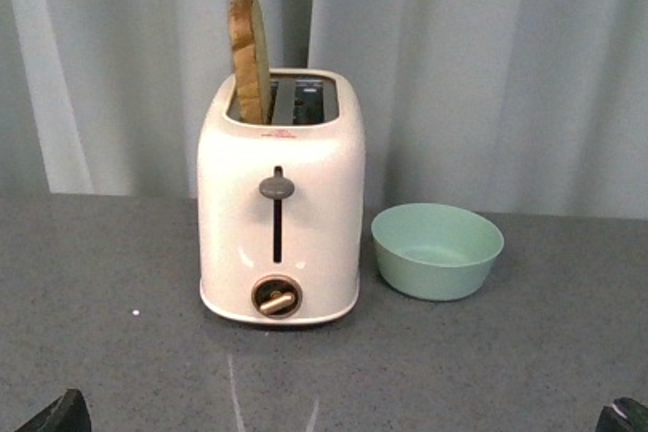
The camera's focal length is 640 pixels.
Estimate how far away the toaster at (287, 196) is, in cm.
47.7
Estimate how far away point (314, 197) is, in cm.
45.8
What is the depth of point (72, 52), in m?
0.654
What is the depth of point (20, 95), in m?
0.716
